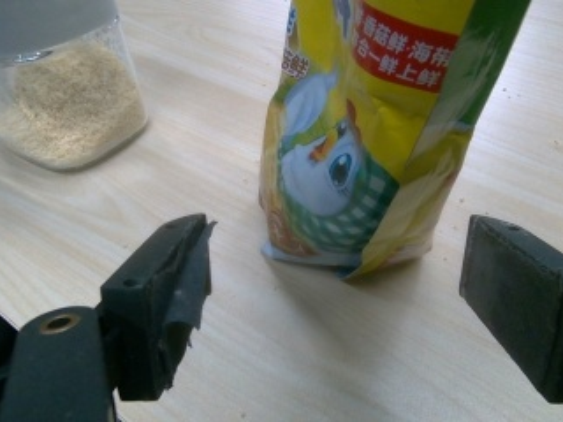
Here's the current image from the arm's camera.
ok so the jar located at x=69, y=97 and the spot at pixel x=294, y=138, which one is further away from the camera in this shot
jar located at x=69, y=97
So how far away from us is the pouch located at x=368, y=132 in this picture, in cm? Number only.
9.1
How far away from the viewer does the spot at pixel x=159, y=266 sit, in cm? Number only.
7.3
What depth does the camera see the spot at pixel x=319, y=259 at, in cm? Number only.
15.7
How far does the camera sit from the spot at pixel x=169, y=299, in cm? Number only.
7.5
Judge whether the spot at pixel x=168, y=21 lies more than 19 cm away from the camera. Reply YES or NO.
YES
